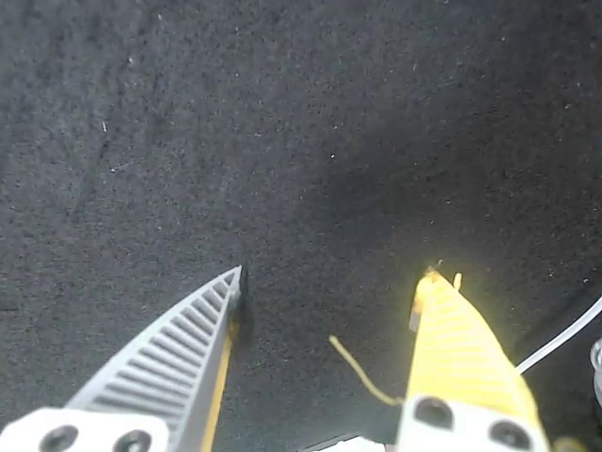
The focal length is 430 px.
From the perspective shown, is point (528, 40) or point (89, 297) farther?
point (89, 297)

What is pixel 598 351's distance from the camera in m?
0.193

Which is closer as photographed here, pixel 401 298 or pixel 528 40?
pixel 528 40

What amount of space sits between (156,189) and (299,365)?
0.343ft

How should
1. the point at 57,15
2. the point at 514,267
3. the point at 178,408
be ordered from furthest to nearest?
the point at 514,267 > the point at 57,15 > the point at 178,408

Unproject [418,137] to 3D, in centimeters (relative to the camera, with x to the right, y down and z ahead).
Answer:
(4.7, -3.1, 15.9)

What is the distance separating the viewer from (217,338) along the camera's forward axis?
104mm

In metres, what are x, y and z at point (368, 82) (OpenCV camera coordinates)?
(0.027, -0.049, 0.151)

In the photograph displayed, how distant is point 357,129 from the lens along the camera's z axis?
0.517 ft

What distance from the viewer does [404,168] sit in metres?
0.163

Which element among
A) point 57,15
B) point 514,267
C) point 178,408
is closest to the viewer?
point 178,408

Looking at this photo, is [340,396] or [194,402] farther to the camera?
[340,396]

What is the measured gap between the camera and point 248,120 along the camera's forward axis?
0.157 m

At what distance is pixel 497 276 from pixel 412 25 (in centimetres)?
10.7

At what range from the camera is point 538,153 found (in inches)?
6.33

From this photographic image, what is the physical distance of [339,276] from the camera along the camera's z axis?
182 millimetres

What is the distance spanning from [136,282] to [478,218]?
0.144m

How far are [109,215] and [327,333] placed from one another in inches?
4.20

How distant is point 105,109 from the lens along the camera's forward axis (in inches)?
6.11

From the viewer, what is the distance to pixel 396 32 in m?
0.145

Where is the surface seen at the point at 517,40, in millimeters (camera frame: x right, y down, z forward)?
(77, -61, 146)

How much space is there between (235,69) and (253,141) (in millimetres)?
26

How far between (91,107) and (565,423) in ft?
0.862
